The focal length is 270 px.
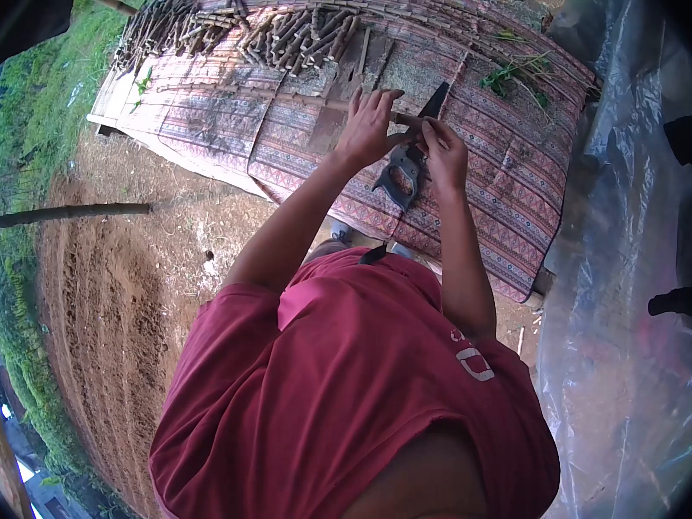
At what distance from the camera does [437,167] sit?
385mm

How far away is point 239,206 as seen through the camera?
4.891 ft

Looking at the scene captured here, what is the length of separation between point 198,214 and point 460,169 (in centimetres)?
165.8

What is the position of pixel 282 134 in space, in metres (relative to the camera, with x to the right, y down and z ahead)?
(-0.175, -0.350, 0.672)

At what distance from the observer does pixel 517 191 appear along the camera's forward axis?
0.576m

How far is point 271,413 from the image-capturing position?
16.8 centimetres

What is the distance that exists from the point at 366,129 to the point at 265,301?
0.288 m

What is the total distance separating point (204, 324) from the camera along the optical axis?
0.878 ft

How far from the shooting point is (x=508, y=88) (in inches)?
20.48

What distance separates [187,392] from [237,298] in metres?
0.129

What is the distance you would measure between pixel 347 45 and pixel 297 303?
0.688 meters

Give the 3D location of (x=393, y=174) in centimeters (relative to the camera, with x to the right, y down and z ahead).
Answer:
(11.6, -20.7, 62.5)

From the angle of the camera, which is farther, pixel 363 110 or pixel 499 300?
pixel 499 300

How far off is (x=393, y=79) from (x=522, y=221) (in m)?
0.503

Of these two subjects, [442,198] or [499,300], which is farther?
[499,300]

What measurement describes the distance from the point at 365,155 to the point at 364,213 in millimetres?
286

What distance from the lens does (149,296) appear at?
1700 mm

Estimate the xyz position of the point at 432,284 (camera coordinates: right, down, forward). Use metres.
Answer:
(0.166, 0.048, 0.491)

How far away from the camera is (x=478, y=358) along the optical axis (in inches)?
10.63

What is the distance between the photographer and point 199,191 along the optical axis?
5.007 feet
